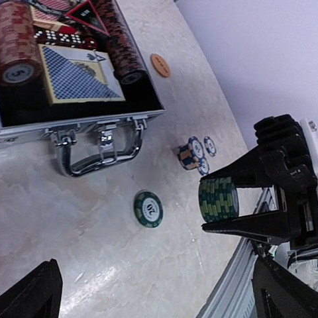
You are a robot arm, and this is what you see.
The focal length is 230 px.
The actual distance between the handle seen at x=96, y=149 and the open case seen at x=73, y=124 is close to 0.053 m.
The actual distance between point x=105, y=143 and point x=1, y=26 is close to 0.139 m.
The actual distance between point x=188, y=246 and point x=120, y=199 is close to 0.123 m.
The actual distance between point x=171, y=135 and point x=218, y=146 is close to 0.171 m.
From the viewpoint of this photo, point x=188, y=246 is 0.290 m away.
